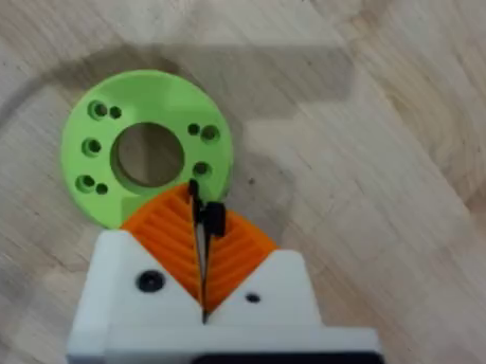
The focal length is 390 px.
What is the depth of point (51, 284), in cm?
23.7
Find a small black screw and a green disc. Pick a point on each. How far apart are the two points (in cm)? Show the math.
Small black screw: pixel (150, 281), depth ≈ 14.4 cm
Green disc: pixel (141, 95), depth ≈ 19.4 cm
Offset in the image plane ≈ 8.1 cm
Depth offset = 19.4 - 14.4 = 5.0 cm
Straight-line distance = sqrt(offset in the image plane^2 + depth offset^2) = sqrt(8.1^2 + 5.0^2) = 9.5 cm
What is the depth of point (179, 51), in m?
0.210
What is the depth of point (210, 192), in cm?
20.5
